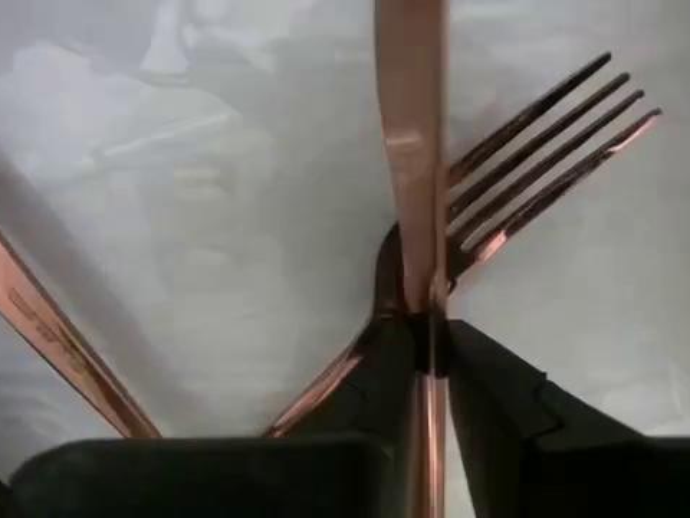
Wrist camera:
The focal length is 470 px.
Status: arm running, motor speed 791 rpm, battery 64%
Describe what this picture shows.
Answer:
A black gripper is above a pale, shiny surface with a copper-coloured fork, a long flat copper piece running upright through the view, and part of another copper piece at the left.
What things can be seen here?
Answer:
A copper-coloured fork, a long flat copper piece, part of another copper piece, black gripper fingers and a pale surface are in view.
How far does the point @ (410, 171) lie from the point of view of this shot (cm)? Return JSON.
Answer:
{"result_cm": 10.3}
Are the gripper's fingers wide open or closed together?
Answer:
The fingers are closed together at their tips.
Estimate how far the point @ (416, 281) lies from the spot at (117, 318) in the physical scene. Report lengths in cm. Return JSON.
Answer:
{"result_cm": 7.8}
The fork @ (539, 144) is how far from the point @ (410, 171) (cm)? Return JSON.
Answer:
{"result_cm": 3.1}
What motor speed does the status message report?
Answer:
791 rpm
